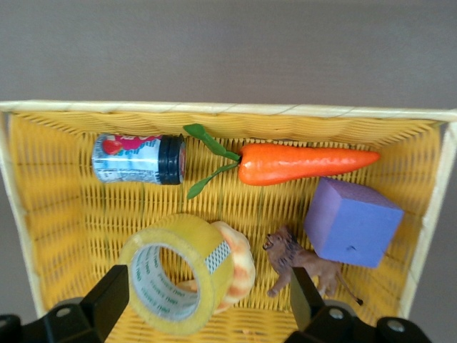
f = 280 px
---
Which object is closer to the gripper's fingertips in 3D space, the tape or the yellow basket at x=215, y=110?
yellow basket
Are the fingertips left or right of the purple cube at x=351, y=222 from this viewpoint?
left
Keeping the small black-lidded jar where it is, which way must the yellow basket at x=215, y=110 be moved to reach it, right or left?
left
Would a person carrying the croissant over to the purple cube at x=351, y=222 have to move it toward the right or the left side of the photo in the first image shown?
right
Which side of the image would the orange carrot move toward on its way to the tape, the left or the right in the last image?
left
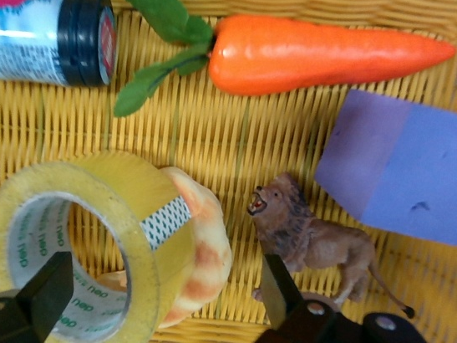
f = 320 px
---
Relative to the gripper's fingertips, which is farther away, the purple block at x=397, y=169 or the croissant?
purple block
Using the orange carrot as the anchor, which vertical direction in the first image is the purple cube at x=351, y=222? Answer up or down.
down
